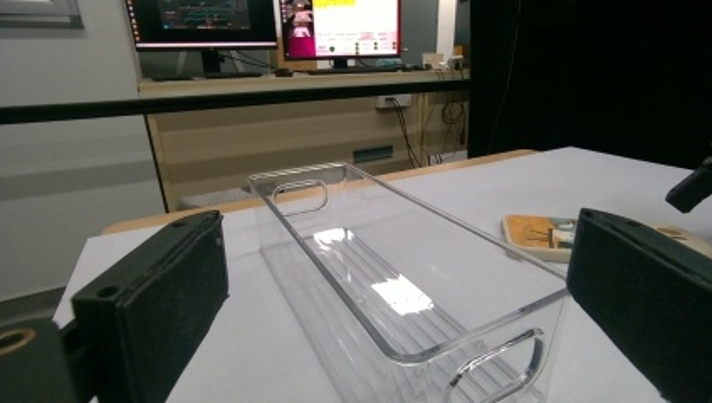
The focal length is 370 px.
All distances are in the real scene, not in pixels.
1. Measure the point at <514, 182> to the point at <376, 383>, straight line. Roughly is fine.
451 mm
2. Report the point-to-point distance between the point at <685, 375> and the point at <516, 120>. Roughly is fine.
1652 mm
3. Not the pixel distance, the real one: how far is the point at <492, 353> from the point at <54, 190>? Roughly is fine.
1499 mm
